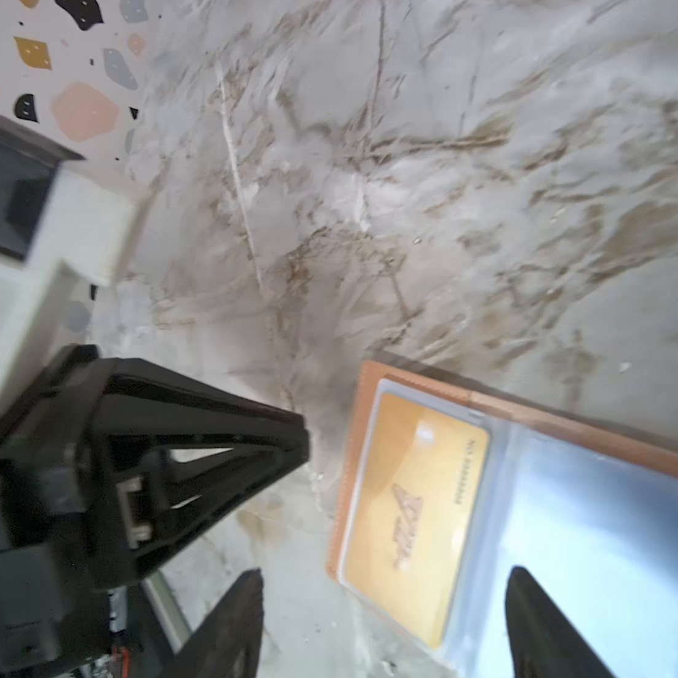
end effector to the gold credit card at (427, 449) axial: 3 inches
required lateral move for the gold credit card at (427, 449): Right
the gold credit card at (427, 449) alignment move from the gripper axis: 1 inch right and 1 inch down
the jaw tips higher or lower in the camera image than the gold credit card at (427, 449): Lower
